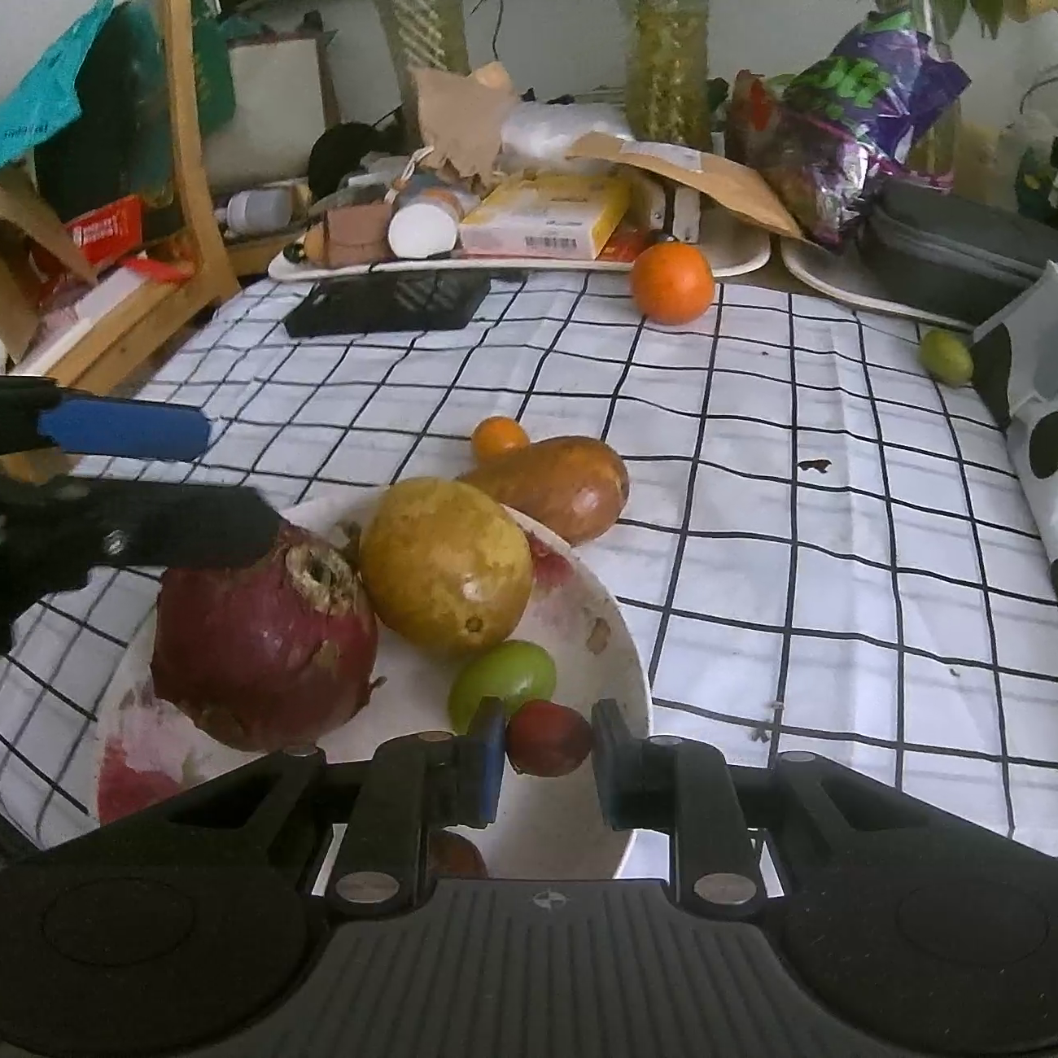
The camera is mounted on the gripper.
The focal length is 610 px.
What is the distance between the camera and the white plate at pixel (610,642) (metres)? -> 0.189 m
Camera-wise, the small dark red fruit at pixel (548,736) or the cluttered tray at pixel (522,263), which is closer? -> the small dark red fruit
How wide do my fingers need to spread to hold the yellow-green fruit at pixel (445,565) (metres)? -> 0.059 m
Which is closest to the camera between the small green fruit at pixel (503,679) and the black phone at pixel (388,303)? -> the small green fruit
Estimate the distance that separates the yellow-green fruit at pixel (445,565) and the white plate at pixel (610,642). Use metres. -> 0.056 m
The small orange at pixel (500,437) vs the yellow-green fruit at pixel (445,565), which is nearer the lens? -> the yellow-green fruit
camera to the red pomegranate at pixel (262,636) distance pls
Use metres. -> 0.157 m
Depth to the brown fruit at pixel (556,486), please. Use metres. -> 0.228 m
